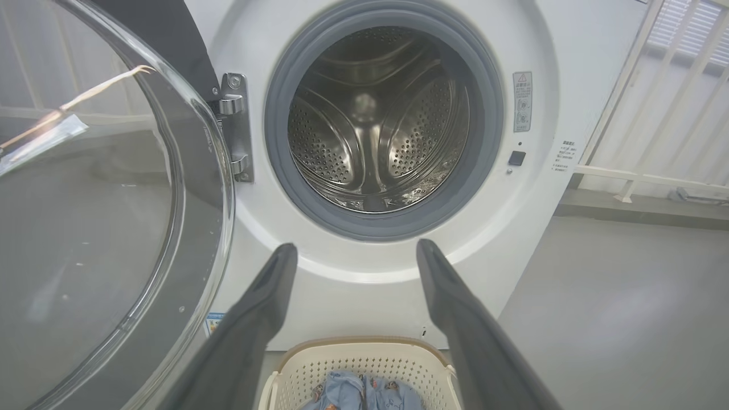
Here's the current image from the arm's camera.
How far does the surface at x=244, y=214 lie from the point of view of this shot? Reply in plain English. Estimated at 378 mm.
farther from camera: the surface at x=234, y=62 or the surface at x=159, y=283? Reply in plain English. The surface at x=234, y=62 lies farther out.
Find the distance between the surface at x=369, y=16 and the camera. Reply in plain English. That's 295 mm.
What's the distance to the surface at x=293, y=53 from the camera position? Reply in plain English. Looks like 300 mm.
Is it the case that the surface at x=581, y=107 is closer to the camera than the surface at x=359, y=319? Yes.
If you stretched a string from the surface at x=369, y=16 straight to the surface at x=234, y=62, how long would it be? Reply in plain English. Around 153 mm.
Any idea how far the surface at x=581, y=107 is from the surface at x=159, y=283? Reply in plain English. My estimate is 512 mm.
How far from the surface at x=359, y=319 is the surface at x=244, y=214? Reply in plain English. ~275 mm
